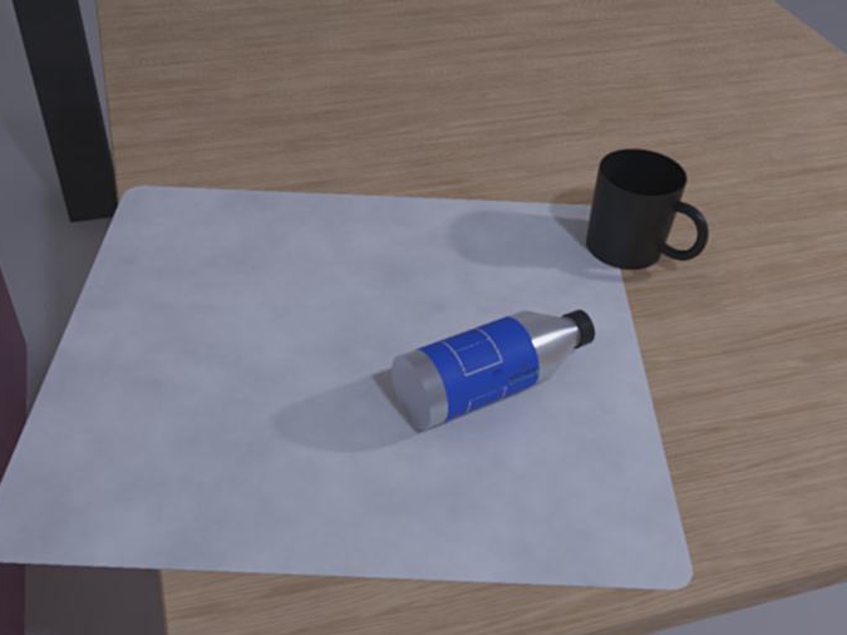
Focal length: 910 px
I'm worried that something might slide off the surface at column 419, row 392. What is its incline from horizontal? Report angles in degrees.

88°

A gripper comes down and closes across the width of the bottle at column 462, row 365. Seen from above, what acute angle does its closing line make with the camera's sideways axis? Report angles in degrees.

57°

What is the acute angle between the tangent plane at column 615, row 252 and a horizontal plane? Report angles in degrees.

87°

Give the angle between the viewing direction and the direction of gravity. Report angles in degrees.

48°

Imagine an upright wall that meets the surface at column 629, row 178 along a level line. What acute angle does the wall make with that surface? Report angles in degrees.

2°

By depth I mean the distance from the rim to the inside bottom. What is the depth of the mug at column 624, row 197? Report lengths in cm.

7.8cm

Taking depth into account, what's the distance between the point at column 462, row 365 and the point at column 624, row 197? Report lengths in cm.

24.3cm

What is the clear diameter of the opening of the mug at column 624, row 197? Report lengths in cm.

7.5cm

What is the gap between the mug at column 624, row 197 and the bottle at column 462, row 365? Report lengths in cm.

11.6cm

